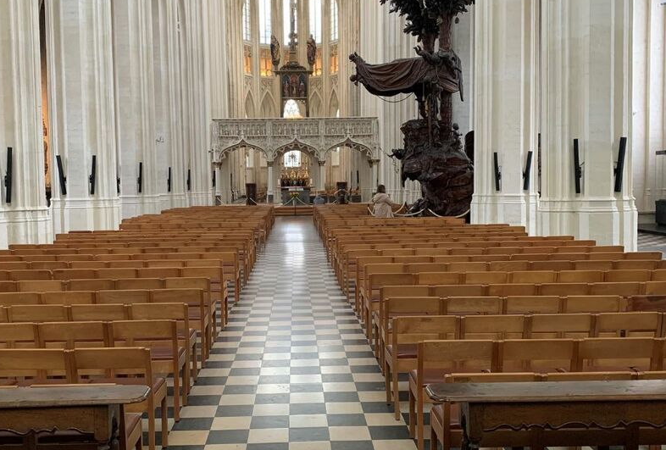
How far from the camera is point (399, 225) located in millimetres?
14180

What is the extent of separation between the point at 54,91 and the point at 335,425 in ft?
46.7

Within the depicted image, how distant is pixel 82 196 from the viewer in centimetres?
1579

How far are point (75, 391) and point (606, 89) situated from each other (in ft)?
35.5

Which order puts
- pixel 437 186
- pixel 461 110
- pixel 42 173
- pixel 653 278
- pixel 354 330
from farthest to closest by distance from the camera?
pixel 461 110 → pixel 437 186 → pixel 42 173 → pixel 354 330 → pixel 653 278

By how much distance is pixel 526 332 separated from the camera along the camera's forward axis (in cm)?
467

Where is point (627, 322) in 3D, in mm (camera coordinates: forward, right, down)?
(4741, 2109, 700)

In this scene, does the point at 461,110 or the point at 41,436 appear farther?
the point at 461,110

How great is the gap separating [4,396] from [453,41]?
88.9ft

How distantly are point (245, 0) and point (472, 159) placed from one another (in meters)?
38.8

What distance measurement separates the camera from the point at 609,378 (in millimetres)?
3519

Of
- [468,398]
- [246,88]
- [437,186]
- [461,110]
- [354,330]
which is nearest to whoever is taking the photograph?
[468,398]

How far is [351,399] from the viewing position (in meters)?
5.55

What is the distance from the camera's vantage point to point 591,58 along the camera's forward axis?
1152 centimetres

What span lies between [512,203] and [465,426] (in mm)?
13469

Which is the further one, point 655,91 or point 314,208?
point 314,208

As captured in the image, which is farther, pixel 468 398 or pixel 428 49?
pixel 428 49

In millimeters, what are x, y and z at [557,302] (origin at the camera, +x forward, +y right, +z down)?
(5436, 1847, 644)

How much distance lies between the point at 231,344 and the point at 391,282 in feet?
6.95

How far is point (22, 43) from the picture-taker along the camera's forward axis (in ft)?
39.1

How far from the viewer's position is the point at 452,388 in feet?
10.1

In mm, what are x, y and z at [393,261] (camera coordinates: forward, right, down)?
(8115, 751, 453)

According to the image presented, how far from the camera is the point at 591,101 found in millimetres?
11515
